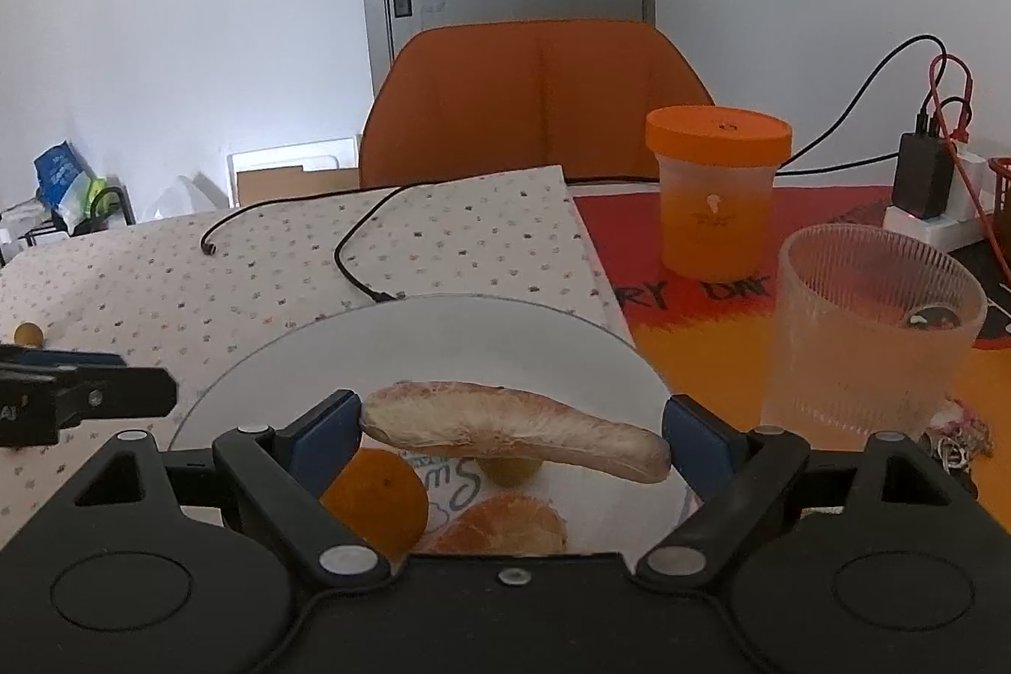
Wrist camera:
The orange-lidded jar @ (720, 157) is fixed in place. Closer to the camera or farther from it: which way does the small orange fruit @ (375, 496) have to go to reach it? farther
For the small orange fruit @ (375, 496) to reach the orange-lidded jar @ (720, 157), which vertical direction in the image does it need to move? up
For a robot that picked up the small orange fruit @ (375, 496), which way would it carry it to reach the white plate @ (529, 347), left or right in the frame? right
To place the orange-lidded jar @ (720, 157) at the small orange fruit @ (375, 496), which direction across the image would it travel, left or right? left
